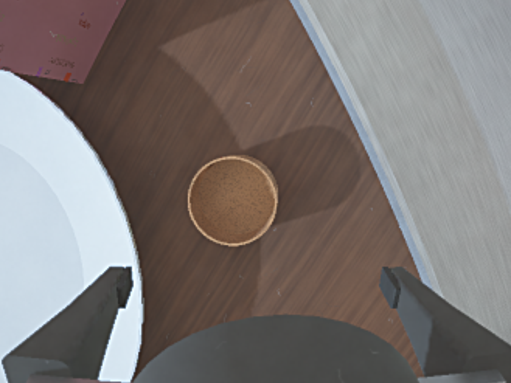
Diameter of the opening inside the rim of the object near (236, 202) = 4cm
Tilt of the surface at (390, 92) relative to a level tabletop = 0 degrees
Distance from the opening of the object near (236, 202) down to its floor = 2cm
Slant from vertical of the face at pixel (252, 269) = 90 degrees
